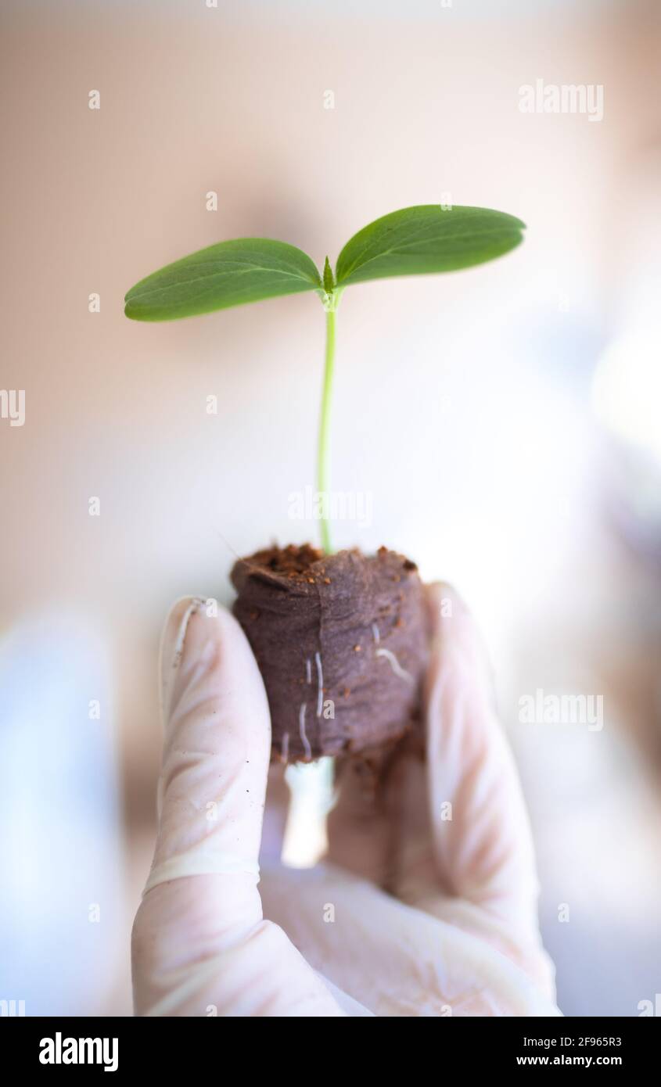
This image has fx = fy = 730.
* **the green leaf at (x=222, y=279) measured length:** 3.6 cm.
* **object width the green seedling at (x=300, y=273):** 7.6 cm.
* **the peat pellet at (x=334, y=647) width across:** 3.7 cm.
* **the plant stem at (x=325, y=428) end-to-end length:** 5.5 cm.
